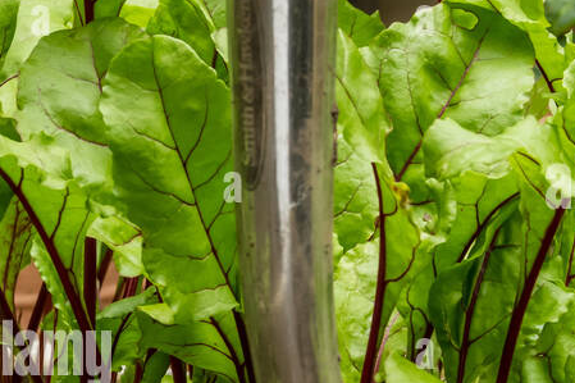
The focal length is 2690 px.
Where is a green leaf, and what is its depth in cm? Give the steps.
Position in the image: (176, 183)
Edges: (150, 39), (214, 369)
Apparent size = √((214 - 150)² + (369 - 39)²) = 336 px
Physical size ≈ 12.9 cm
Depth = focal length · physical size / apparent size = 2690 · 12.9 / 336 = 103.3 cm
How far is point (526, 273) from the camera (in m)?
1.04
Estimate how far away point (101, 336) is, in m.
1.10
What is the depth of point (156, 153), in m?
1.02
